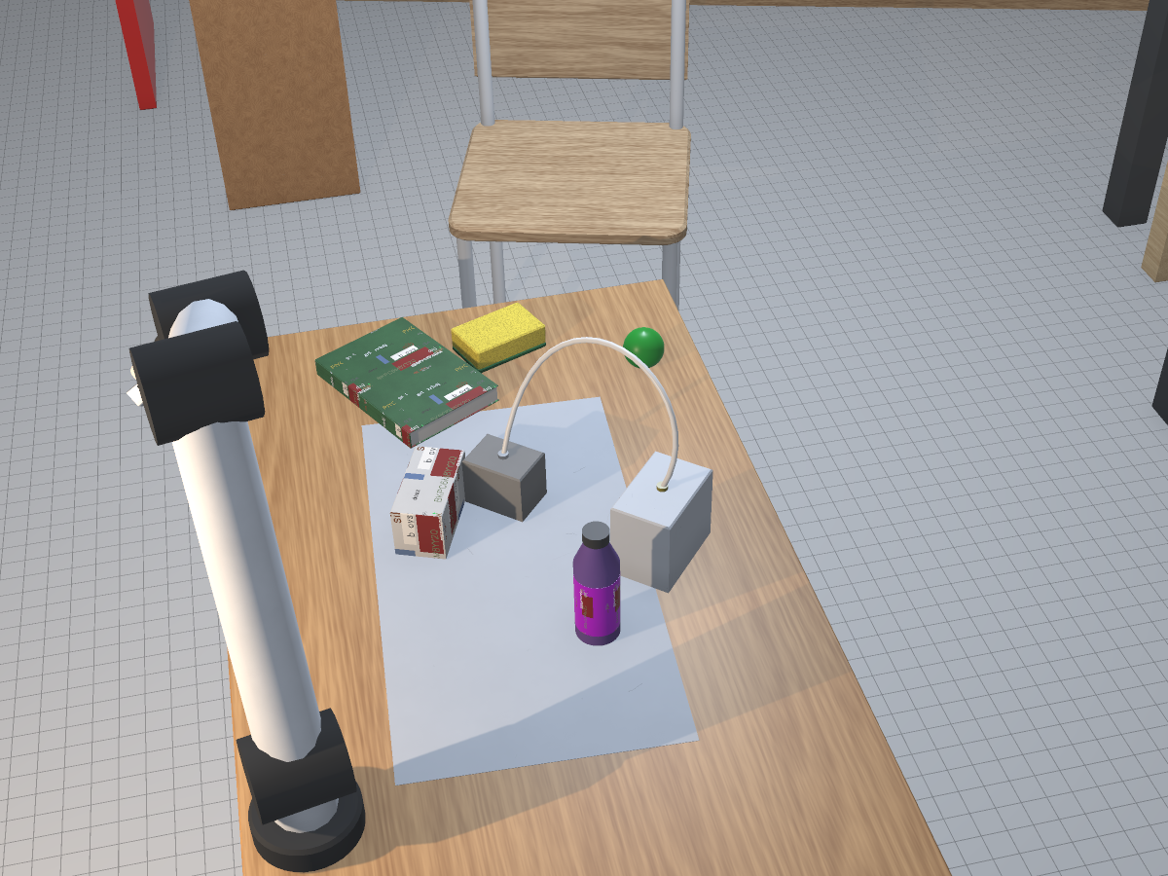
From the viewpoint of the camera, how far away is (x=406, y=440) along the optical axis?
199.5 centimetres

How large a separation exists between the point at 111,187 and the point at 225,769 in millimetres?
1920

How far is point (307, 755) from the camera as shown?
144.9cm

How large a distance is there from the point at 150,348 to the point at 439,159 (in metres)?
2.718

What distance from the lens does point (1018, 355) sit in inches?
127.82

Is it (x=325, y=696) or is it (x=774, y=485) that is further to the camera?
(x=774, y=485)

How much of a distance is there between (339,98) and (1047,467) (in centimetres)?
182.7

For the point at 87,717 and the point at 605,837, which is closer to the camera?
the point at 605,837

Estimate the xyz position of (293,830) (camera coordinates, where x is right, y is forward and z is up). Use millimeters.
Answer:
(-282, 1498, -381)

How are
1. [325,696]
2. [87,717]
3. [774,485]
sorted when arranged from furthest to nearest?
[774,485], [87,717], [325,696]

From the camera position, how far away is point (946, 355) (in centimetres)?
325.2

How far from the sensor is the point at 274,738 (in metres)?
1.434

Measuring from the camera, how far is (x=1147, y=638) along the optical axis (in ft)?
8.617

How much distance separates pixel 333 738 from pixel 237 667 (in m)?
0.119

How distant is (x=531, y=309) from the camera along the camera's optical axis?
2.234 m

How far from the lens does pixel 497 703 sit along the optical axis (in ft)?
5.460

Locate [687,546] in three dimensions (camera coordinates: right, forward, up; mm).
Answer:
(121, 1796, -126)
